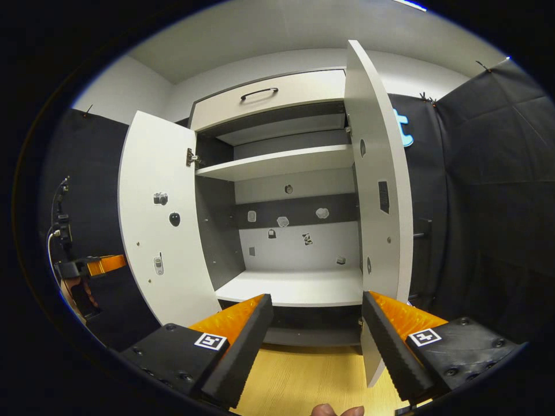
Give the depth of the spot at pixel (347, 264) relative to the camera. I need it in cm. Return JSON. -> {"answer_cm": 69.2}
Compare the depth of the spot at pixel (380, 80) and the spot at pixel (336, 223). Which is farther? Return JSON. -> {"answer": "spot at pixel (336, 223)"}
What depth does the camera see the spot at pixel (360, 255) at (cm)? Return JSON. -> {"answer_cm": 65.5}
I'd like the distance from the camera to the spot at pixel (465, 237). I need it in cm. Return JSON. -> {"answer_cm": 55.2}
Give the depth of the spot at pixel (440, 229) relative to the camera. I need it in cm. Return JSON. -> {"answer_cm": 71.9}
